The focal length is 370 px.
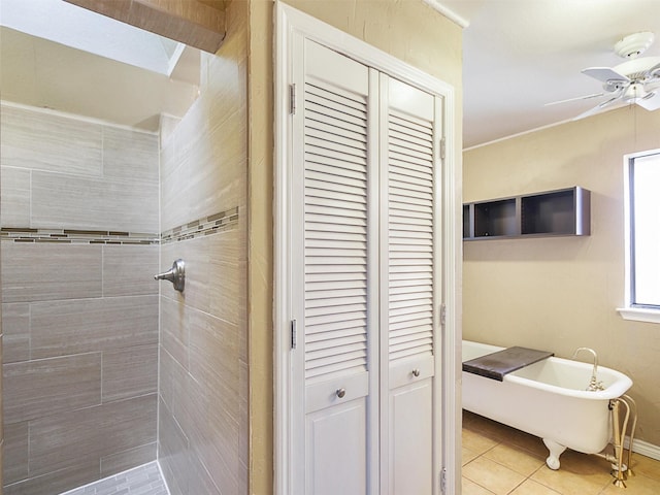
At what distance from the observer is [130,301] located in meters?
2.20

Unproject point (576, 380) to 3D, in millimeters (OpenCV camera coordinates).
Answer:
(1888, 1013, 2791)

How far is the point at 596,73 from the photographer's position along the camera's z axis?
178 centimetres

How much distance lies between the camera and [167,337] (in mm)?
2104

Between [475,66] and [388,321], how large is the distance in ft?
5.45

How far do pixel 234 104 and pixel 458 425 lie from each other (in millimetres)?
1654

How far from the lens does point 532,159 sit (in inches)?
127

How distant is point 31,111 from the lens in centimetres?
192

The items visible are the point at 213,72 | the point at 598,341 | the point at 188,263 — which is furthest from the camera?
the point at 598,341

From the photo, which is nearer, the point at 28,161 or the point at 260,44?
the point at 260,44

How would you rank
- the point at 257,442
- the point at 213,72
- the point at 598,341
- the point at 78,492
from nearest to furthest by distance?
1. the point at 257,442
2. the point at 213,72
3. the point at 78,492
4. the point at 598,341

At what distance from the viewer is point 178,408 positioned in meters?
1.87

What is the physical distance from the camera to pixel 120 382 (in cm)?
217

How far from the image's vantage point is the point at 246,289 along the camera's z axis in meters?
1.12

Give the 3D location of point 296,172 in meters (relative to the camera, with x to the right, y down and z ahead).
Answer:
(-0.11, -0.24, 1.18)

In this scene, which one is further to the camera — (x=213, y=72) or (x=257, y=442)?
(x=213, y=72)

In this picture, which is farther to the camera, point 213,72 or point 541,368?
point 541,368

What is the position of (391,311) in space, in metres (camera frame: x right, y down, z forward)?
(0.24, 0.26, 1.46)

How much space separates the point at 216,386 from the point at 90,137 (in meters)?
1.64

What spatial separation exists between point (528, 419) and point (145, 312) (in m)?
2.62

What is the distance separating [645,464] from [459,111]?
8.88 feet

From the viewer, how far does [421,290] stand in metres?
1.57

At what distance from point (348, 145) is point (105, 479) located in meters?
2.34
